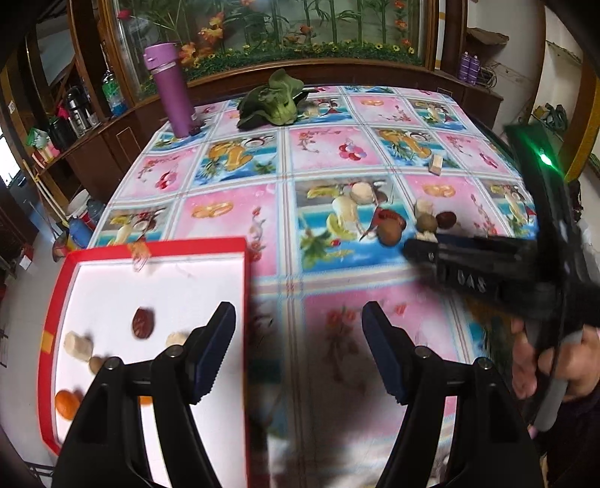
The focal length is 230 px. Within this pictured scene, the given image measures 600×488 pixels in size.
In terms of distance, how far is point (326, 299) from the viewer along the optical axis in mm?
185

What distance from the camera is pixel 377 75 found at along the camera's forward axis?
94.2cm

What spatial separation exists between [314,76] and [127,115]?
1.062m

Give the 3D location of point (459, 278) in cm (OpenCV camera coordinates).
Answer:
(9.6, 1.8, 11.1)

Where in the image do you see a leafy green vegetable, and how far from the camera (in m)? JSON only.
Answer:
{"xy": [271, 101], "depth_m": 0.318}

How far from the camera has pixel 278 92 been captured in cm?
31.9

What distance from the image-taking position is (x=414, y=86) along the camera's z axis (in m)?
0.980

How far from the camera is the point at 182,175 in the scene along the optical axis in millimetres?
310

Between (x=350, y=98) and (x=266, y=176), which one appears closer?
(x=266, y=176)

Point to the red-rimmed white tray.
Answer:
[243, 284]

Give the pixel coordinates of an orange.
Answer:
(67, 404)

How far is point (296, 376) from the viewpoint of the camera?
15.0 cm

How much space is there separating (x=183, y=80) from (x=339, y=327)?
0.483 meters

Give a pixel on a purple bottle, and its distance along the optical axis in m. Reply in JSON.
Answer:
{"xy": [173, 89], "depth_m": 0.315}

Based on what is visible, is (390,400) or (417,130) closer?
(390,400)

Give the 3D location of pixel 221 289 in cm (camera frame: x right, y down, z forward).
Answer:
(-6.7, 3.6, 19.2)

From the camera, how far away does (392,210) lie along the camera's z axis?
21.9 centimetres

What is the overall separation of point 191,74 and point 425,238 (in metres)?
1.321

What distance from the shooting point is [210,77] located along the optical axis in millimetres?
873

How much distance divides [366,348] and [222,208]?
0.210 m

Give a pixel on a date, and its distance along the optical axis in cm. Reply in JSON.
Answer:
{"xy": [142, 322], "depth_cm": 15.7}

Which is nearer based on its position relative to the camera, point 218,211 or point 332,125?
point 218,211
